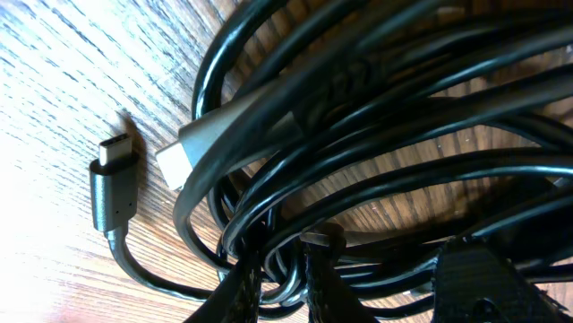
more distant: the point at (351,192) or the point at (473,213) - The point at (473,213)
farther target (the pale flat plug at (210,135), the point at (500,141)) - The point at (500,141)
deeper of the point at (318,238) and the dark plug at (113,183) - The point at (318,238)
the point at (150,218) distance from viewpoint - 0.103 m
